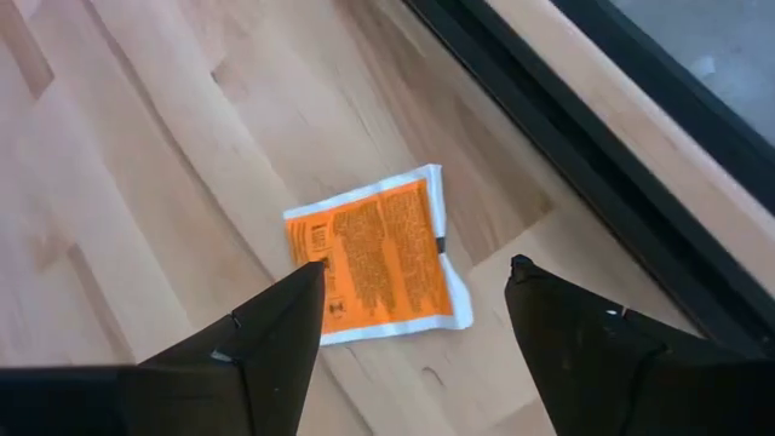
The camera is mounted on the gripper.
Gripper-to-black frame rail at column 722, row 298 alignment offset, please. Roughly is fine. Write numbers in words.
right by four inches, down by one inch

Report the depth value at the black frame rail at column 722, row 298. Roughly is fine. Write numbers in words.
five inches

